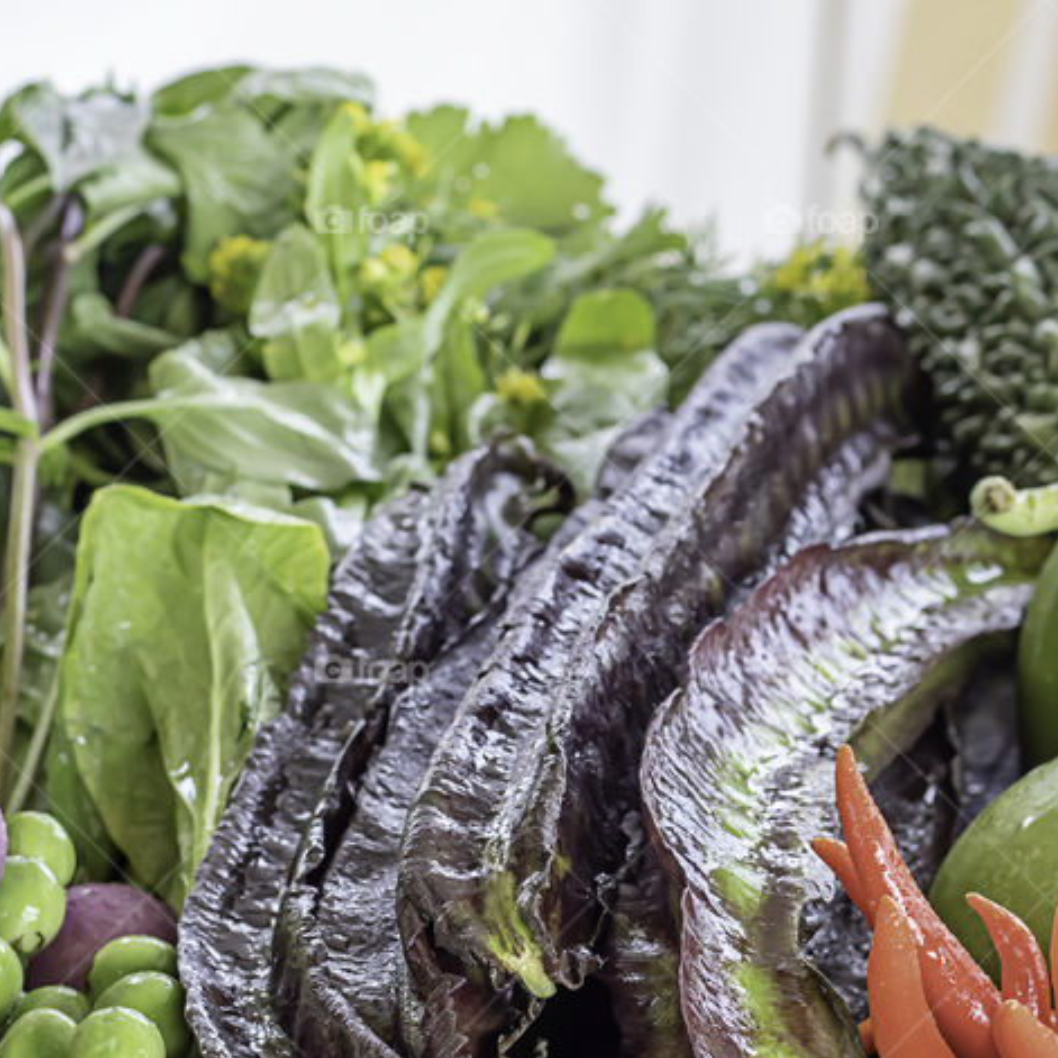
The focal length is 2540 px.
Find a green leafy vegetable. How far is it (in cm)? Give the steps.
Pixel: (178, 661)
Endpoints: (133, 877), (214, 499)
Apparent span = √((214 − 133)² + (877 − 499)²) = 387 px
Real span ≈ 6.2 cm
Distance = focal length × real span ÷ apparent span = 2540 × 6.2 ÷ 387 = 40.7 cm
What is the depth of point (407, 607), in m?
0.398
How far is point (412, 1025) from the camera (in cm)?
31.6
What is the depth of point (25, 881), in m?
0.345
